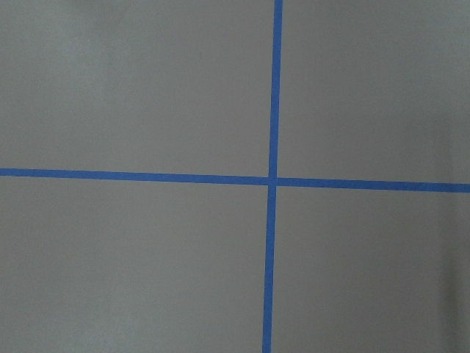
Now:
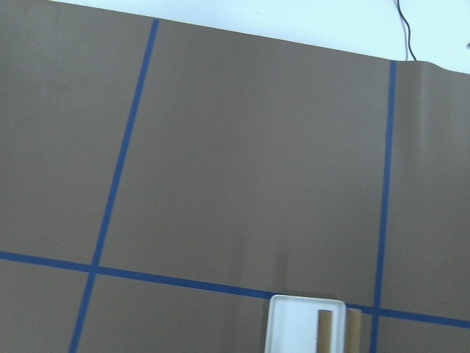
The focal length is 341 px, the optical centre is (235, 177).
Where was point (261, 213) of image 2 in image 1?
[468, 90]
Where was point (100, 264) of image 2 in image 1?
[278, 175]
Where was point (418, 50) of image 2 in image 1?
out of view
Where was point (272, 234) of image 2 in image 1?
out of view
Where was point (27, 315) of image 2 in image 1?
[212, 238]
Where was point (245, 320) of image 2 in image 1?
[466, 221]
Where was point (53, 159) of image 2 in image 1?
[204, 65]
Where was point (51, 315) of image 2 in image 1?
[238, 235]
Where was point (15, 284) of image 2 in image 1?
[193, 207]
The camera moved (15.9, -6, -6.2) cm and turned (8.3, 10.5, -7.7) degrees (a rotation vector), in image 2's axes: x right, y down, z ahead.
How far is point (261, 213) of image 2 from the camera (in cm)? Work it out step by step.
In image 1: (468, 90)
Lens distortion: small
Corrected for the turn = (468, 90) rotated by (-8.3, -10.5, 7.7) degrees = (388, 171)
Disparity in x = 388 − 261 = 127 px
Pixels from centre = 388 − 235 = 153 px
Depth = (focal length × move right − pixels from centre × move ahead) ÷ disparity = (341 × 15.9 − 153 × (-6.2)) ÷ 127 = (5421.9 − (-948.6)) ÷ 127 = 6370.5 ÷ 127 = 50.2 cm
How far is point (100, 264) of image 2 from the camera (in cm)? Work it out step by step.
In image 1: (278, 175)
Lens distortion: small
Corrected for the turn = (278, 175) rotated by (-8.3, -10.5, 7.7) degrees = (212, 226)
Disparity in x = 212 − 100 = 112 px
Pixels from centre = 212 − 235 = -23 px
Depth = (focal length × move right − pixels from centre × move ahead) ÷ disparity = (341 × 15.9 − (-23) × (-6.2)) ÷ 112 = (5421.9 − 142.6) ÷ 112 = 5279.3 ÷ 112 = 47.1 cm
